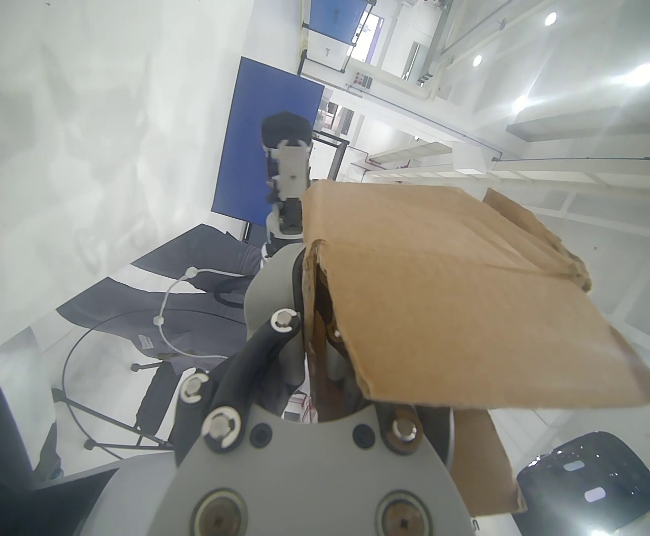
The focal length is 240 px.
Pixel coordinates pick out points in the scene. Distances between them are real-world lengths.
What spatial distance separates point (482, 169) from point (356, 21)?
4825mm

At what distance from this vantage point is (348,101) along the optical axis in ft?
19.822

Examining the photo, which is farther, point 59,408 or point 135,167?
point 59,408

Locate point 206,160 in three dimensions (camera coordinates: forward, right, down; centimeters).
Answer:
(48.3, -21.9, -21.8)

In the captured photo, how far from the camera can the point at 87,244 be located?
0.227 m

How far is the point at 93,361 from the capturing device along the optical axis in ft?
4.097

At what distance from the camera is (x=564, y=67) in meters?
3.454

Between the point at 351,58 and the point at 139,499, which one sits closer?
the point at 139,499

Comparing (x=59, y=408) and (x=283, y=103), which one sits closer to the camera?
(x=283, y=103)

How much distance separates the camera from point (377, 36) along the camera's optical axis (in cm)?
515.6

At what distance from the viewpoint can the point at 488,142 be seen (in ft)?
18.720

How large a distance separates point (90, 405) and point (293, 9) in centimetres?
587.5

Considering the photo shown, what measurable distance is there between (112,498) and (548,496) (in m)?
0.710

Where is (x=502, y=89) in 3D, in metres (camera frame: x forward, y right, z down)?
(4.708, 3.892, -3.717)

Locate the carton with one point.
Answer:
(447,304)

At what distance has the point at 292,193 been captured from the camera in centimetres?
28.8

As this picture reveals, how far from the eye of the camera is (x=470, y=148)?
6.264 meters

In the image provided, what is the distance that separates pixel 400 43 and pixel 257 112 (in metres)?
7.170
